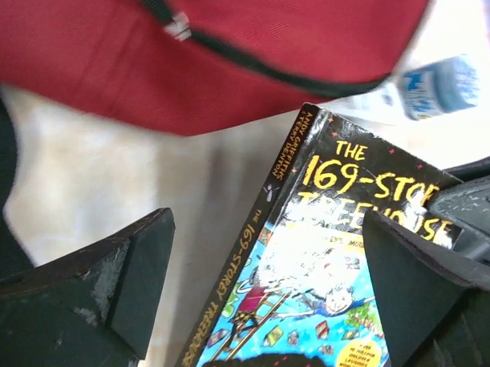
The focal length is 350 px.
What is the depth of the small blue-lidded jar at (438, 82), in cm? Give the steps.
Actual span ~ 6.1 cm
Edge pixels: (433, 62), (446, 113)
Span in the image = sqrt((446 - 433)**2 + (113 - 62)**2) = 53 px
Depth = focal length * actual span / span in the image = 350 * 6.1 / 53 = 40.3 cm
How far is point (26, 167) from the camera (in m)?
0.186
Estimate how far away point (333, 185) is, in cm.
19.0
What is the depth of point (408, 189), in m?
0.206
